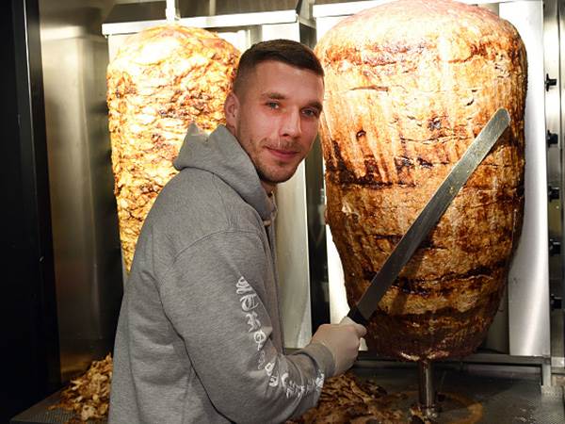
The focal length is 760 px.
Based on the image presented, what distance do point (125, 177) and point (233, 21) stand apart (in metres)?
0.75

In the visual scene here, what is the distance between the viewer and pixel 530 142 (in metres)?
2.60

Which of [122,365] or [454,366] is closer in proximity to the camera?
[122,365]

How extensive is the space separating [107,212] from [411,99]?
1.61 metres

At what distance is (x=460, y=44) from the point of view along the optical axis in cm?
219

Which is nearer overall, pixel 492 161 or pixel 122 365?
pixel 122 365

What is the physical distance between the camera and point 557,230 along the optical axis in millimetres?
2641

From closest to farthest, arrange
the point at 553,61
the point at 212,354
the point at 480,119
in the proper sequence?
the point at 212,354
the point at 480,119
the point at 553,61

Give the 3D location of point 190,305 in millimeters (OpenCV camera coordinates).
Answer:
(-171, 175, 1409)

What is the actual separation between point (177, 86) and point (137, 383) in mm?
1384

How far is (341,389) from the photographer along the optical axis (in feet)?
8.98

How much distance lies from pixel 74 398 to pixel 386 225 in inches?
55.0

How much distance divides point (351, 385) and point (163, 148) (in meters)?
1.09

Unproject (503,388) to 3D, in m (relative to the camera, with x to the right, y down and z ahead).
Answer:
(0.80, 0.64, 2.75)

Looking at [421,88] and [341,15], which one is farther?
[341,15]

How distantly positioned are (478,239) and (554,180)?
22.2 inches

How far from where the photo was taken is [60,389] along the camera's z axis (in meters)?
2.94

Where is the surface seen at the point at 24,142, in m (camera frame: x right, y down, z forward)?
(-0.96, -0.26, 2.79)

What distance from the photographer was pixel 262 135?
1619 mm

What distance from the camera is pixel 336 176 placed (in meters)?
2.39

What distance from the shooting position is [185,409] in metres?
1.52

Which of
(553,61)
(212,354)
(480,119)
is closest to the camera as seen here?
(212,354)

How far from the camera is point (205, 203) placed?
146 centimetres
